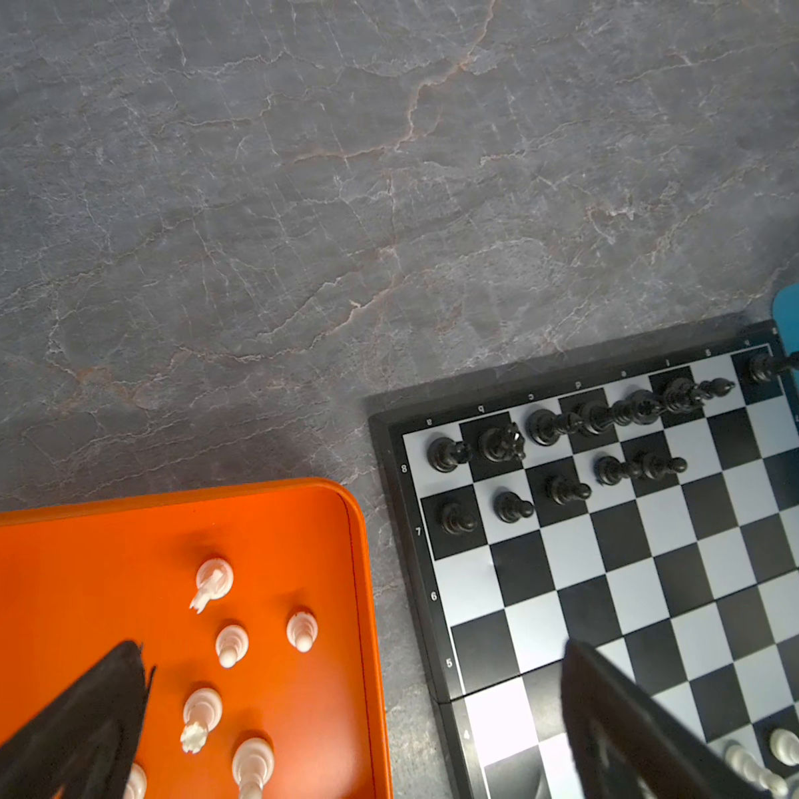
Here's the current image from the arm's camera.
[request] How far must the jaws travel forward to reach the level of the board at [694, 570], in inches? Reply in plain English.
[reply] Along the gripper's pointing direction, the board at [694, 570] lies ahead of the fingertips by 5.0 inches.
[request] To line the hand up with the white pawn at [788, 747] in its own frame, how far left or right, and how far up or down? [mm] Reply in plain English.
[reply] In the tool frame, pointing the fingers straight at the white pawn at [788, 747] calls for a shift of 241 millimetres to the right and 179 millimetres down.
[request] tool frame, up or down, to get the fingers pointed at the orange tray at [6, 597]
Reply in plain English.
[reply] In the gripper's own frame, pointing straight at the orange tray at [6, 597] requires the gripper to move down.
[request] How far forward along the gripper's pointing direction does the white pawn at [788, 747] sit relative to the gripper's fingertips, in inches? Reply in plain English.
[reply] The approach depth from the fingertips to the white pawn at [788, 747] is about 3.0 inches.
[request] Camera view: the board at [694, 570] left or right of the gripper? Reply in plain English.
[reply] The lateral correction needed for the board at [694, 570] is to the right.
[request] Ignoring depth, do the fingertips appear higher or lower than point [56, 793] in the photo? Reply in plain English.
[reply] In the photo, the fingertips appear higher than point [56, 793].
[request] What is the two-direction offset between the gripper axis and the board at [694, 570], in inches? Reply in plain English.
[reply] Aligning the claw with the board at [694, 570] in gripper coordinates takes 7.8 inches to the right and 4.2 inches down.
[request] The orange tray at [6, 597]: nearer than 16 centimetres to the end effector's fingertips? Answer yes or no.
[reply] no
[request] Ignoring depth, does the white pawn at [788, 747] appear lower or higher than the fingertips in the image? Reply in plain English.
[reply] The white pawn at [788, 747] is lower in the image.
